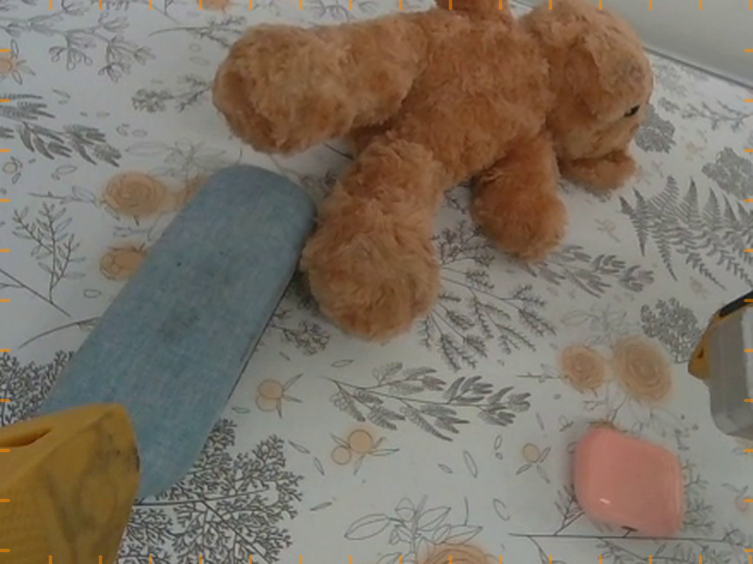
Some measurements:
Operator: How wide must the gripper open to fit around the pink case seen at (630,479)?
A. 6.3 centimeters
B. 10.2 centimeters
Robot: A
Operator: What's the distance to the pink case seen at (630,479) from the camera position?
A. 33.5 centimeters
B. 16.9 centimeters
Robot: A
